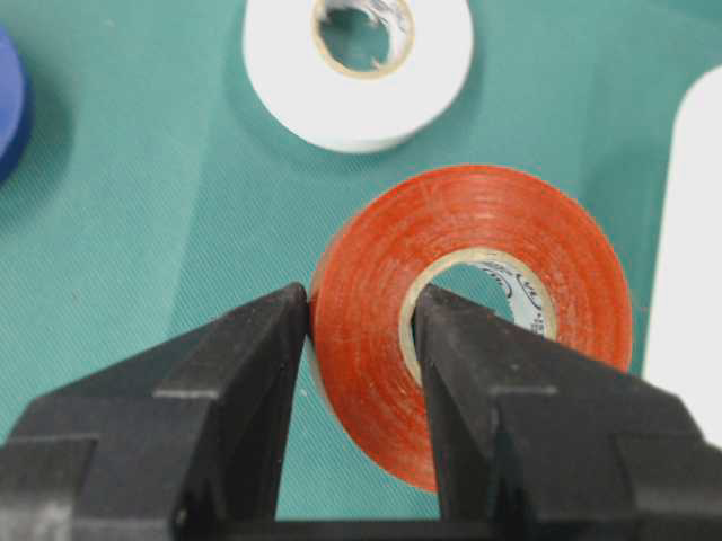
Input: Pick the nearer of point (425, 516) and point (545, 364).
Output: point (545, 364)
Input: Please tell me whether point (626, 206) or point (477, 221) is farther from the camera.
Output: point (626, 206)
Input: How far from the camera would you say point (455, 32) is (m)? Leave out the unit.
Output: 0.249
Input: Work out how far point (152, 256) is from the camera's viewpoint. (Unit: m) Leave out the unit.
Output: 0.238
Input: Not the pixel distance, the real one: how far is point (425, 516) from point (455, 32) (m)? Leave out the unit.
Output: 0.166
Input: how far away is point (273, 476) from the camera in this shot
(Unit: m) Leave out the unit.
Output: 0.125
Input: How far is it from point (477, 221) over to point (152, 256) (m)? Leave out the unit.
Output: 0.120
